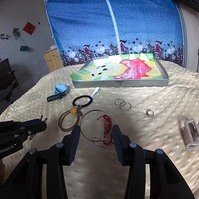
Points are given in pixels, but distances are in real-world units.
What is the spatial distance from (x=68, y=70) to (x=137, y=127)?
49.9cm

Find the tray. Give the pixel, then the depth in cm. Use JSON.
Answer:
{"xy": [119, 83], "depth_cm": 28.8}

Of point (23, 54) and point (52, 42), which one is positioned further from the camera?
point (52, 42)

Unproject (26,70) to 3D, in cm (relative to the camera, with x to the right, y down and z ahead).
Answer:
(-164.0, -67.6, 160.0)

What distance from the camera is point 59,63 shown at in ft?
4.419

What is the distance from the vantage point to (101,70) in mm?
427

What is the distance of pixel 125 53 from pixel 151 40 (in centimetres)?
30.5

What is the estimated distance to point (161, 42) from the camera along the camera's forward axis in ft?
2.075

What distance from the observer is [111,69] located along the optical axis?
0.413 m

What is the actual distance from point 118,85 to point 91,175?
25.5cm

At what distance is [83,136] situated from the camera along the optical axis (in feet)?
0.578

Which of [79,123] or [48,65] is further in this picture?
[48,65]

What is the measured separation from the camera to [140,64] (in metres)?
0.397

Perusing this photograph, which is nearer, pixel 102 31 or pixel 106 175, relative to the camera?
pixel 106 175

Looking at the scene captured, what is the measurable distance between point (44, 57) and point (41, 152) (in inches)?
68.30

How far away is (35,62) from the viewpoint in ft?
5.858

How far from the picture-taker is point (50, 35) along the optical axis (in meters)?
1.903

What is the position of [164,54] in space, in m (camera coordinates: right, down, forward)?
(0.643, -0.446, 0.684)
